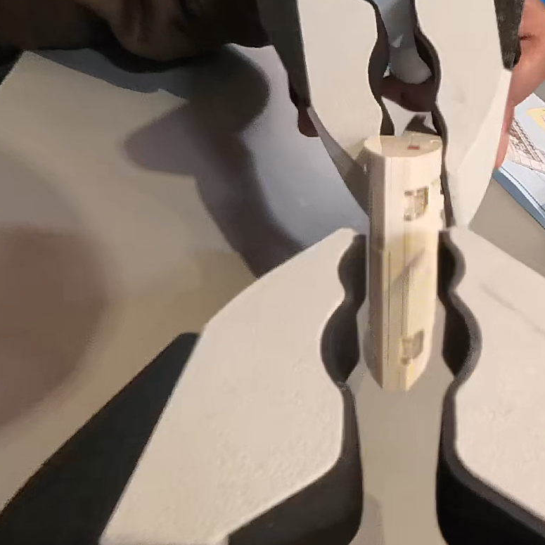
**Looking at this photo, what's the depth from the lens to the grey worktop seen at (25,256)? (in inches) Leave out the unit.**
10.5

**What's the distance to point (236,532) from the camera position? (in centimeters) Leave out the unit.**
6.7

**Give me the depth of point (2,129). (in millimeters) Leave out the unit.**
317

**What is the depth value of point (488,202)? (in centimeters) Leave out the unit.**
34.8

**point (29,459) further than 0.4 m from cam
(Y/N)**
N.

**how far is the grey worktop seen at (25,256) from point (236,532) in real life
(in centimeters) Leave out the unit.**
22.4

